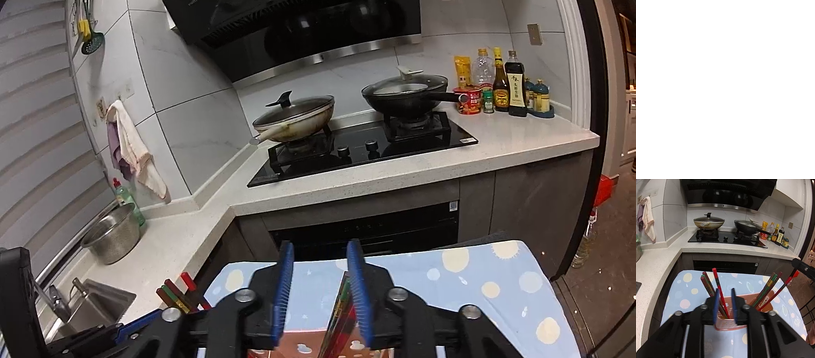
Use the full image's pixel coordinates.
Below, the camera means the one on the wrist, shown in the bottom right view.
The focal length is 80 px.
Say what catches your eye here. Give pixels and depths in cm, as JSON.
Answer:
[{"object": "dotted blue cloth", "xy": [692, 289], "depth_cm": 36.5}]

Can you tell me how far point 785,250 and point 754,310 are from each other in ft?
3.59

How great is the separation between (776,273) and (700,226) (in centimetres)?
94.5

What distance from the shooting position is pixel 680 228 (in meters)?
0.75

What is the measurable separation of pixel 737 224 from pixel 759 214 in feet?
1.65

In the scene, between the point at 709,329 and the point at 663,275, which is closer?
the point at 709,329

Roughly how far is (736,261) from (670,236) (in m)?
0.62

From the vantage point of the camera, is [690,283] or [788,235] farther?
[788,235]

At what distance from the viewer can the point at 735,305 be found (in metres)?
0.08

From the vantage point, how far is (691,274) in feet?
1.37

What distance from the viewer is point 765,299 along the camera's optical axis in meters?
0.26

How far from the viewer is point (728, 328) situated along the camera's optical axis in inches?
9.17

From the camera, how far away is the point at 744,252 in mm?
645

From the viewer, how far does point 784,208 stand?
84.5 centimetres

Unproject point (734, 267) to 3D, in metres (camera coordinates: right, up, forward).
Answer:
(0.081, 0.013, 0.745)

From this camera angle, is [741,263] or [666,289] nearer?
[666,289]

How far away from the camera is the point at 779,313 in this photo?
11.89 inches

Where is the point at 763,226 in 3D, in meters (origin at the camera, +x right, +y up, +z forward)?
(0.547, 0.610, 1.034)
